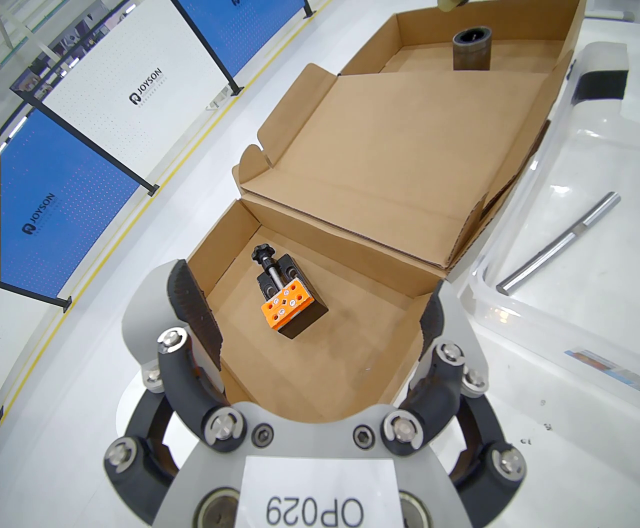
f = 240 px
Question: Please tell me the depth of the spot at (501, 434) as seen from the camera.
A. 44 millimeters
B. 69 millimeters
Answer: B. 69 millimeters

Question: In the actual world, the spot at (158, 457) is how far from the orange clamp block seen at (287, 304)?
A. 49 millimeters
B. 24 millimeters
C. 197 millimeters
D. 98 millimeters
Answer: C. 197 millimeters

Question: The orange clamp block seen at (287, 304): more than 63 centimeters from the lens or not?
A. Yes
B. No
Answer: B. No

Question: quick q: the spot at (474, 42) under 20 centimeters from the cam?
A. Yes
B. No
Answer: B. No

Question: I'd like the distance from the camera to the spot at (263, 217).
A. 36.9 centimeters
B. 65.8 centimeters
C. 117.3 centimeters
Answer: A. 36.9 centimeters

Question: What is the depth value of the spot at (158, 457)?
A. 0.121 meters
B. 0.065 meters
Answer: B. 0.065 meters

